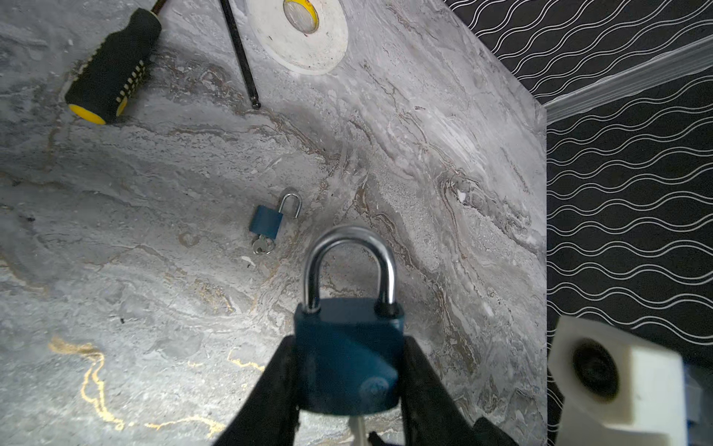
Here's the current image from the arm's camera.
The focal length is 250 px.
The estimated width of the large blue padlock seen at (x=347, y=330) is 3.6 centimetres.
